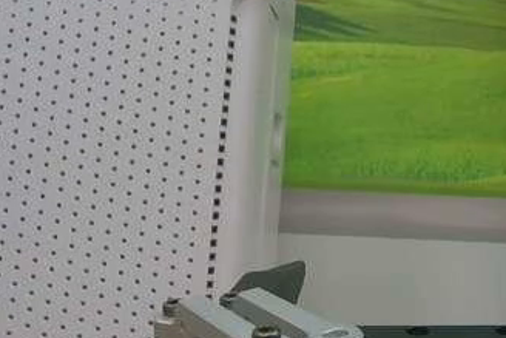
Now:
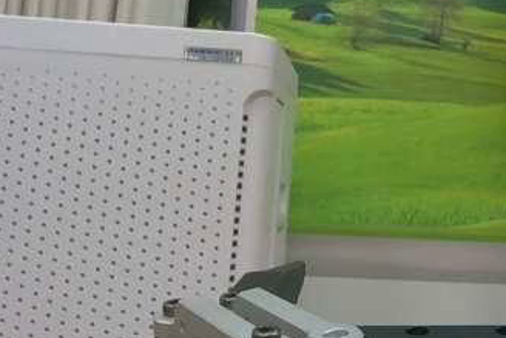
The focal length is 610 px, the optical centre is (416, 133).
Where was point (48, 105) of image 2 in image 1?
[4, 1]
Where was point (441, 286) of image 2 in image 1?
[452, 245]
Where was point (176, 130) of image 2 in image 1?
[153, 30]
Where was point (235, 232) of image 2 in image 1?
[221, 149]
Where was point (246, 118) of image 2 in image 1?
[234, 19]
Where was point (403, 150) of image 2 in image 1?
[410, 98]
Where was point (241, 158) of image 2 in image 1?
[228, 64]
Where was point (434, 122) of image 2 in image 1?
[443, 69]
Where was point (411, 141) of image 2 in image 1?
[418, 88]
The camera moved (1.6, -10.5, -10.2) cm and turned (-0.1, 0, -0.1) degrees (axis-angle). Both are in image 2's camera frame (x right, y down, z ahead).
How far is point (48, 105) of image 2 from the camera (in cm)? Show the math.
In image 1: (4, 1)
Lens distortion: small
Corrected for the turn = (4, 1) rotated by (0.1, 0, 0.1) degrees = (4, -1)
Disparity in y = -1 - 105 = -106 px
Pixels from centre = -1 - 133 = -134 px
Depth = (focal length * move down - pixels from centre * move ahead) / disparity = (610 * (-10.5) - (-134) * (-10.2)) / (-106) = (-6405 - 1366.8) / (-106) = -7771.8 / (-106) = 73.3 cm
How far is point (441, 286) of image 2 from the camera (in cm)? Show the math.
In image 1: (452, 245)
Lens distortion: small
Corrected for the turn = (452, 245) rotated by (0.1, 0, 0.1) degrees = (452, 244)
Disparity in y = 244 - 286 = -42 px
Pixels from centre = 244 - 133 = 111 px
Depth = (focal length * move down - pixels from centre * move ahead) / disparity = (610 * (-10.5) - 111 * (-10.2)) / (-42) = (-6405 - (-1132.2)) / (-42) = -5272.8 / (-42) = 125.5 cm
